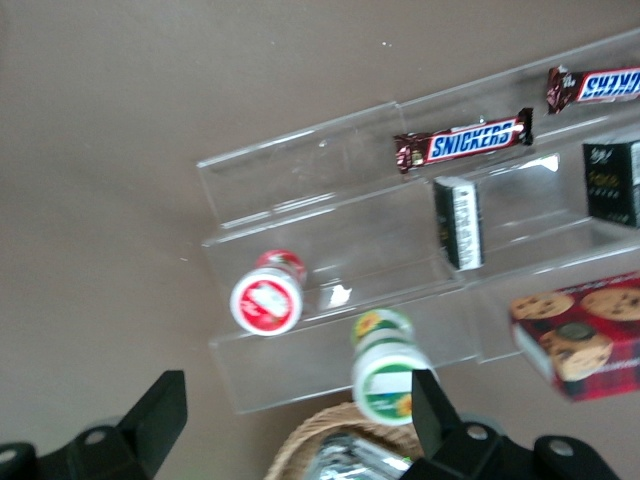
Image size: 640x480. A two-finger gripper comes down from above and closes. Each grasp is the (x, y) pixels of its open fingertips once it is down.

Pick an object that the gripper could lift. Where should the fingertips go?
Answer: [[461, 107], [484, 169]]

